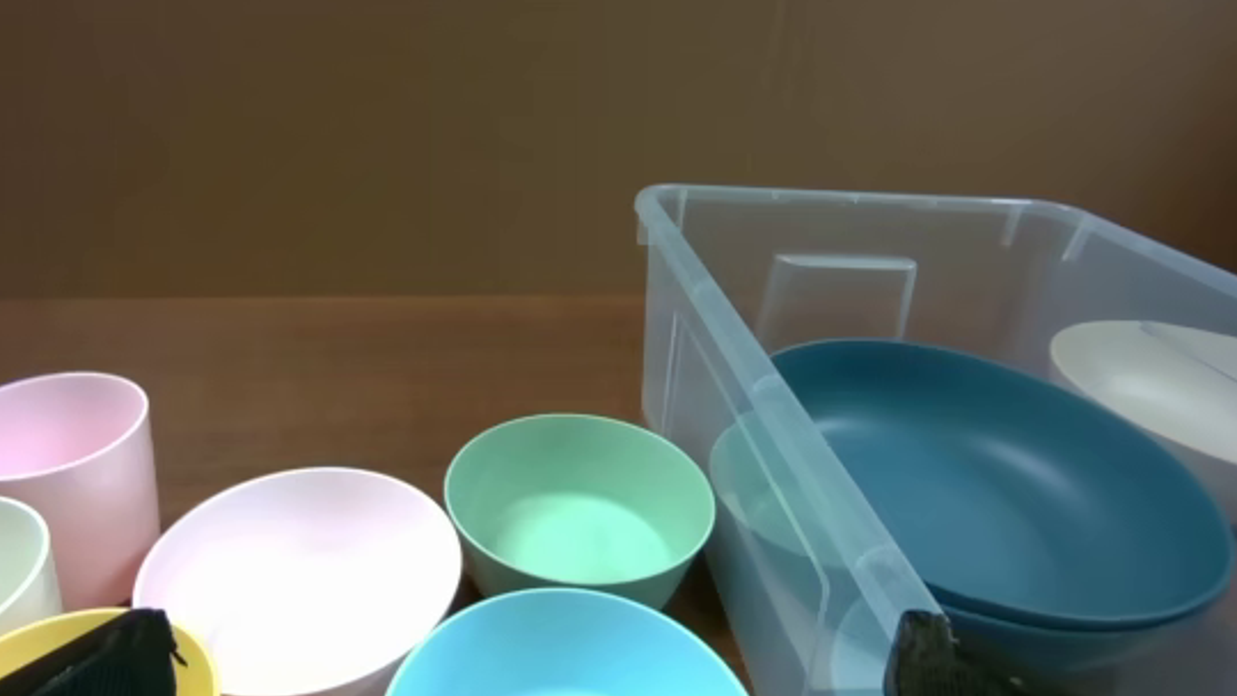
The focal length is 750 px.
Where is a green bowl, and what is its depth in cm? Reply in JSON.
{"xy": [582, 509], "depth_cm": 38.2}
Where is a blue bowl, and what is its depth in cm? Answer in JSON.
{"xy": [562, 694], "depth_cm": 27.8}
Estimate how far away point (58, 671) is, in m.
0.074
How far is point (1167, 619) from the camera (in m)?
0.249
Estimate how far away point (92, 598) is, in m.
0.300
